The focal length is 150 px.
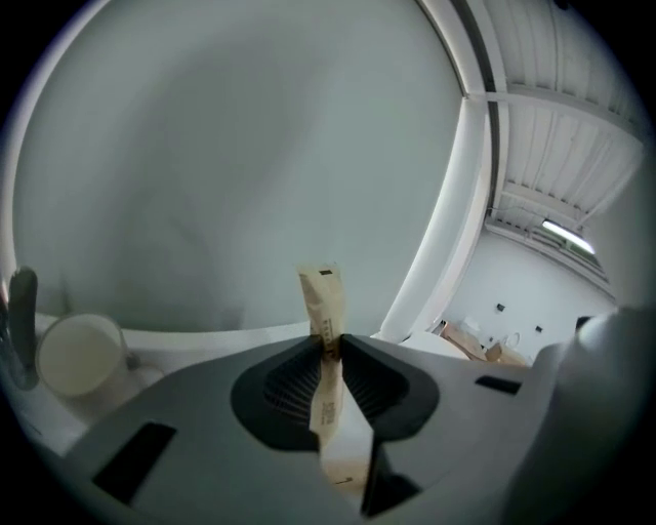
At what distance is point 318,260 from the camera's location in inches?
15.61

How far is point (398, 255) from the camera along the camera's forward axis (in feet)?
2.317

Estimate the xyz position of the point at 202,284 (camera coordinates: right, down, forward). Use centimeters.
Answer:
(-23.2, 4.0, 23.8)

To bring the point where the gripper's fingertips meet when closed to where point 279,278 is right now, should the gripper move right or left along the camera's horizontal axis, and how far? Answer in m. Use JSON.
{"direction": "left", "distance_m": 0.120}

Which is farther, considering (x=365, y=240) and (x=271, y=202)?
(x=365, y=240)

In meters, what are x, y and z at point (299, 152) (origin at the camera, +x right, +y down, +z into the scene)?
(-0.055, -0.211, 0.255)

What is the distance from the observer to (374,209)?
18.01 inches

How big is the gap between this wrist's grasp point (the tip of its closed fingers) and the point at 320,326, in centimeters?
1.9

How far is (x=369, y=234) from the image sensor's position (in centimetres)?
48.9

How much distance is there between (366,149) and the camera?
1.132 feet

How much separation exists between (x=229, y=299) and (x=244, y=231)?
0.147 m

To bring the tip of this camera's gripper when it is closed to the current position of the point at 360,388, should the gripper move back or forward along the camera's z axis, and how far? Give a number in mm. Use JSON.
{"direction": "back", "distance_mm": 32}

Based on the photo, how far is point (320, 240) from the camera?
37.4 cm

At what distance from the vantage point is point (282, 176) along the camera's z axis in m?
0.257

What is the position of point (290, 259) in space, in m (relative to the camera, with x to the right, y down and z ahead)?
(-0.086, -0.006, 0.342)

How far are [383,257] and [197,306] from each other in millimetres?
619

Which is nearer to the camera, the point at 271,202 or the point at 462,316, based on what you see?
the point at 271,202

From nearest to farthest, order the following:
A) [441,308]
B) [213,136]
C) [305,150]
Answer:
[213,136] < [305,150] < [441,308]

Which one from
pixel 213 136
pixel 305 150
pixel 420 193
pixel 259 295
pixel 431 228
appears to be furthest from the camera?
pixel 431 228

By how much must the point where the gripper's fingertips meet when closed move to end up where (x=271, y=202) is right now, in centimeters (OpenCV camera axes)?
(-11.4, -16.5, 15.5)

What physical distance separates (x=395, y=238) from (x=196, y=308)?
68.3 cm

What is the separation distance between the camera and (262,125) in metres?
0.196

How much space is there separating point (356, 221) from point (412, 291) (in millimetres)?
716

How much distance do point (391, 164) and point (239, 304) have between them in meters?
0.574

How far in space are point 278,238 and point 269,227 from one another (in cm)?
3.1

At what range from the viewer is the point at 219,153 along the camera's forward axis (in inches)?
7.03

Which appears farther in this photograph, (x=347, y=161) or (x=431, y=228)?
(x=431, y=228)
